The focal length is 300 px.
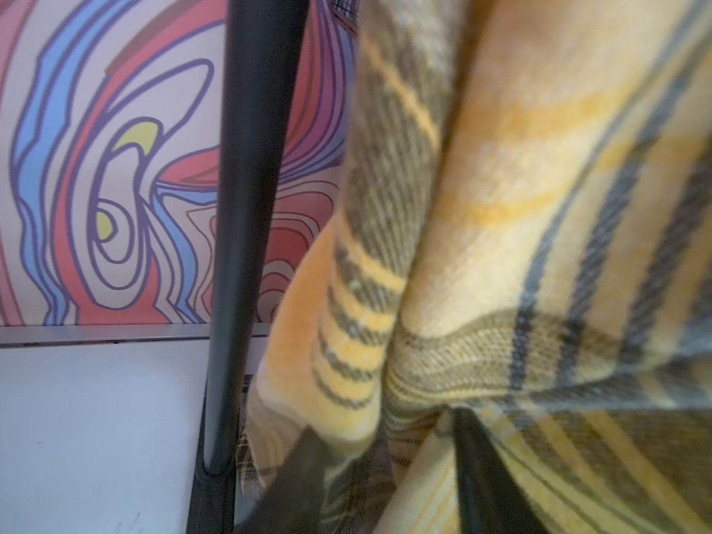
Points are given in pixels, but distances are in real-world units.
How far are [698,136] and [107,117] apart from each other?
37.3 centimetres

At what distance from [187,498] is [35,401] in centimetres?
17.5

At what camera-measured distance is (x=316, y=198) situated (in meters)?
0.376

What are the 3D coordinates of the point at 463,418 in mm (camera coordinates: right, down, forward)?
(32, 41, 85)

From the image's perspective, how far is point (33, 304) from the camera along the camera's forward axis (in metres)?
0.369

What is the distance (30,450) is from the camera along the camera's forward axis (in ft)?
0.964

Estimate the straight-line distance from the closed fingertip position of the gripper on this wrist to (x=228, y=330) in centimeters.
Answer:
10.3

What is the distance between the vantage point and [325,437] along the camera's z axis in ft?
0.269

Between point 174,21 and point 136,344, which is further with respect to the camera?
point 136,344

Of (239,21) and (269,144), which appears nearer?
(239,21)

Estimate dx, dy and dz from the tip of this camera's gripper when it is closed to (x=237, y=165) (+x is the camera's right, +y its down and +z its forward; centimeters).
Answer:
(-4.9, -8.3, 1.4)

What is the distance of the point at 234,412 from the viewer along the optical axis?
0.230 m

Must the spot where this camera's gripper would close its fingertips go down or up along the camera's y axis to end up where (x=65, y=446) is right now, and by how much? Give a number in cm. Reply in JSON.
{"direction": "down", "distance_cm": 10.7}

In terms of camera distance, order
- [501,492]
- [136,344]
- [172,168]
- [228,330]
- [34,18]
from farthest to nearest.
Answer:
[136,344]
[172,168]
[34,18]
[228,330]
[501,492]

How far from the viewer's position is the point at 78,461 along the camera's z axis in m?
0.296

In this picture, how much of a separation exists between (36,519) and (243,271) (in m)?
0.309

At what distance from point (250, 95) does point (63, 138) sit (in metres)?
0.293

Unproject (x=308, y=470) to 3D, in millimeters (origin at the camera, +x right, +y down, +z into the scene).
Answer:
(-11, 46, 74)

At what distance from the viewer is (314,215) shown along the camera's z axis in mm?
391

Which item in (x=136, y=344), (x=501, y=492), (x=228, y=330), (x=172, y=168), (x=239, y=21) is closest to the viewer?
(x=501, y=492)

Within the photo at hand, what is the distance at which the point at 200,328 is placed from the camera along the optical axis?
0.434m

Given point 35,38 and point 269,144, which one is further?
point 35,38

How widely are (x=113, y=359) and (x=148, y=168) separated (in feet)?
0.692

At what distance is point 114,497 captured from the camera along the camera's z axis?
0.941ft

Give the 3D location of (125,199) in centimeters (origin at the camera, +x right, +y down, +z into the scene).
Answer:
(-23.4, -6.5, 32.5)

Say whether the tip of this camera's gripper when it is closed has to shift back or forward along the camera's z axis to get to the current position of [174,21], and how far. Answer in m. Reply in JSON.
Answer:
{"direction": "forward", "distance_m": 0.152}

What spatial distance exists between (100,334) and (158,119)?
0.261 m
